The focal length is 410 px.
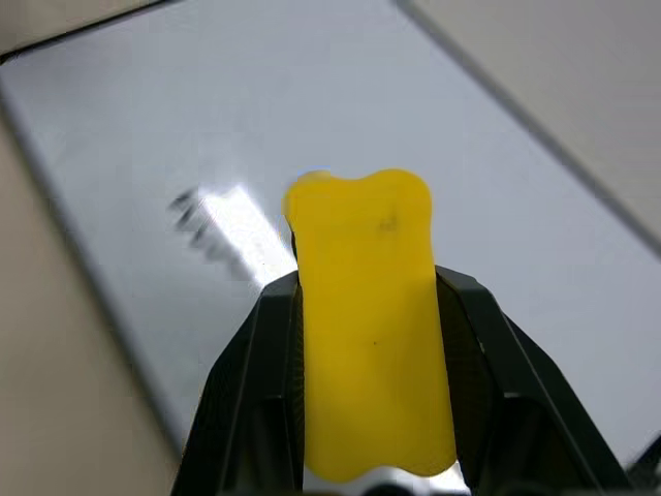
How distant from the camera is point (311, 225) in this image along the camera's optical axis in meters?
0.09

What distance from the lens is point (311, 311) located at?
0.280ft

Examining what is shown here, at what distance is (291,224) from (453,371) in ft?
0.15

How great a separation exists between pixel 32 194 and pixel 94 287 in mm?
47

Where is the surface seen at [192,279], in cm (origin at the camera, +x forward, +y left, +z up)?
(14.8, 4.8, -1.2)

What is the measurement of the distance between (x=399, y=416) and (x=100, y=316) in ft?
0.37

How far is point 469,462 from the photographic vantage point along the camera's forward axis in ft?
0.23

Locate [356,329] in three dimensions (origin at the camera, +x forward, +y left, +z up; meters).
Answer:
(0.084, -0.007, -0.017)

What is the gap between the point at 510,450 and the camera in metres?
0.06

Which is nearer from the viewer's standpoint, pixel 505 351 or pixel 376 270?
pixel 505 351

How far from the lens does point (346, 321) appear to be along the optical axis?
84 millimetres

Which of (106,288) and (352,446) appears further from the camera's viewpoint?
(106,288)

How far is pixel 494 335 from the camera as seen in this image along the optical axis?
2.64 inches

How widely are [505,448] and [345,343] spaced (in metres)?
0.03

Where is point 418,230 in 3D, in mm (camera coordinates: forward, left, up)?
(93, -21, 4)

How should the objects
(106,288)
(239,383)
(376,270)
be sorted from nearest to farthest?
(239,383) < (376,270) < (106,288)

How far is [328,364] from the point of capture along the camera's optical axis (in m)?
0.08

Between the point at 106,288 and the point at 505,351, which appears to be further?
the point at 106,288

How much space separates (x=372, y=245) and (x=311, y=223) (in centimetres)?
1.5

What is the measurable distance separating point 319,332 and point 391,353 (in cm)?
1.5

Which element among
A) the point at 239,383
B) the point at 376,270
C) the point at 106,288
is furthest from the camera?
the point at 106,288

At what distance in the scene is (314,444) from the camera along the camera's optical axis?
77 mm

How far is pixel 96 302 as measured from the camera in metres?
0.14
